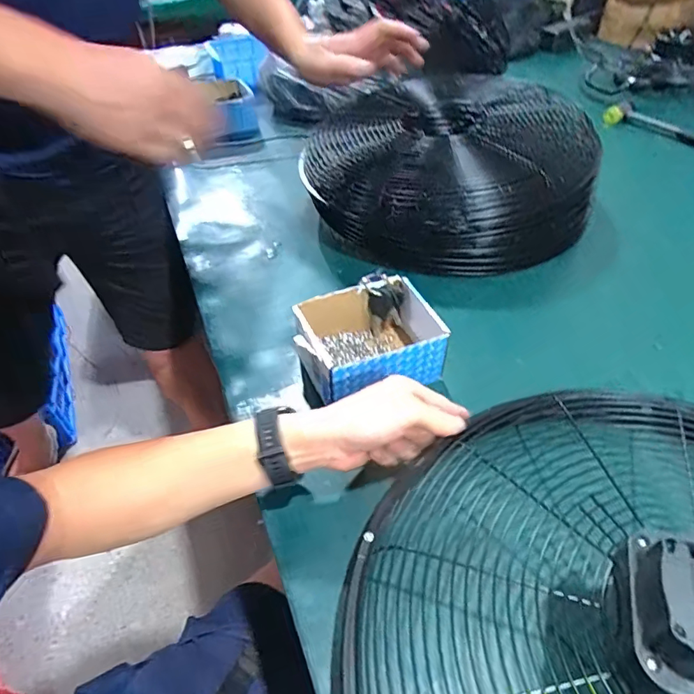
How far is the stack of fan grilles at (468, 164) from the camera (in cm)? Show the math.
Endpoints: (298, 169), (599, 169)
Actual size ≈ 44.5 cm
Apparent size = 599 - 298 = 301 px
Focal length ≈ 500 px
Distance = focal length * actual size / apparent size = 500 * 44.5 / 301 = 73.9 cm
